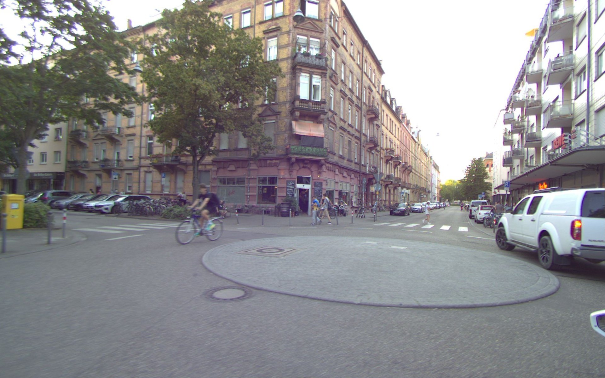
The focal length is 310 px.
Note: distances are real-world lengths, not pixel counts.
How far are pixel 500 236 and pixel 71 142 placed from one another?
4665cm

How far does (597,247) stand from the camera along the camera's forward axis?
18.7 ft

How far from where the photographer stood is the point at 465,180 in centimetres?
7623

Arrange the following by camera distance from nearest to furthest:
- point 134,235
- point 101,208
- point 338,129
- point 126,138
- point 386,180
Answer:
1. point 134,235
2. point 101,208
3. point 338,129
4. point 126,138
5. point 386,180

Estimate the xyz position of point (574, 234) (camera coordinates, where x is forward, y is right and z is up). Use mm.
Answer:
(5878, 5106, -779)

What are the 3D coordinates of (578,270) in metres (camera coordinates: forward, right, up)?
(6.59, 5.81, -1.61)

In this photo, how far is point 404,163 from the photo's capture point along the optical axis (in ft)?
192

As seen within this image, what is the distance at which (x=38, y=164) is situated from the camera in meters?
42.7

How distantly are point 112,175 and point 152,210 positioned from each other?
35.3 ft

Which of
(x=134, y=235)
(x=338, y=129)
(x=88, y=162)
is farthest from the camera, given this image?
(x=88, y=162)

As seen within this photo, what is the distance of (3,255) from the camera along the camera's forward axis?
6.77m

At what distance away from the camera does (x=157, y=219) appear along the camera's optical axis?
18449 mm

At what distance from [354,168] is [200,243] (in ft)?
86.4

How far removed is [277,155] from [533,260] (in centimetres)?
1921

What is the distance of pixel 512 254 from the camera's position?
8.35 m

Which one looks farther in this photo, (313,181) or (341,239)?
(313,181)

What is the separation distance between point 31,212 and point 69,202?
54.8 feet

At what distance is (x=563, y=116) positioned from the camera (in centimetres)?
1825

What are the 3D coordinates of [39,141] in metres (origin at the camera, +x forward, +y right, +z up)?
(42.66, -36.47, 6.58)

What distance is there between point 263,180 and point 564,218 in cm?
2368

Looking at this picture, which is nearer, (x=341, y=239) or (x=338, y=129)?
(x=341, y=239)

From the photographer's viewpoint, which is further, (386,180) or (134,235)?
(386,180)

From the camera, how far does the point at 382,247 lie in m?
8.02
